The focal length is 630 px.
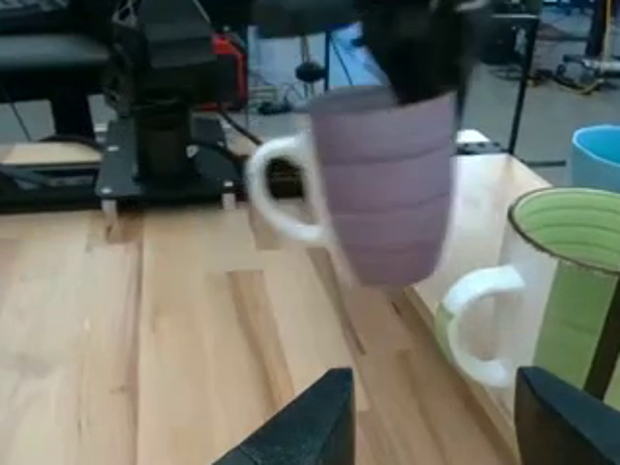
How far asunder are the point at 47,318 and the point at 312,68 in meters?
0.952

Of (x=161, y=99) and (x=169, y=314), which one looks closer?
(x=169, y=314)

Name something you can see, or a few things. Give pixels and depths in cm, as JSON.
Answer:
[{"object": "lilac mug", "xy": [386, 183], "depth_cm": 33.4}]

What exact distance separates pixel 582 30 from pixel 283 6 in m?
4.440

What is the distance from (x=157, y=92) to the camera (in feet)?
1.892

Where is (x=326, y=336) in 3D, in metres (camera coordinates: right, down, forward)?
(0.012, 0.073, 0.439)

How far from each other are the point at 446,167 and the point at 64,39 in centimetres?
73.7

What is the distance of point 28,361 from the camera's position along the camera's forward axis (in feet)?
1.369

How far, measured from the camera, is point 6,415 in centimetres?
37.3

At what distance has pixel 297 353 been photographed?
0.422m

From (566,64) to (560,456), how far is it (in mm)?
4427

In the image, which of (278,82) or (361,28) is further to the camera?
(278,82)

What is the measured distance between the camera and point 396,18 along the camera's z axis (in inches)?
12.62

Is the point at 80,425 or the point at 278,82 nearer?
the point at 80,425

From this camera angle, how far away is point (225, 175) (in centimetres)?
62.4

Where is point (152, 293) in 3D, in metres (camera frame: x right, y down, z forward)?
(-0.117, 0.047, 0.486)

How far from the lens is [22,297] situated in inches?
19.00

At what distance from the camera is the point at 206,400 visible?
382mm
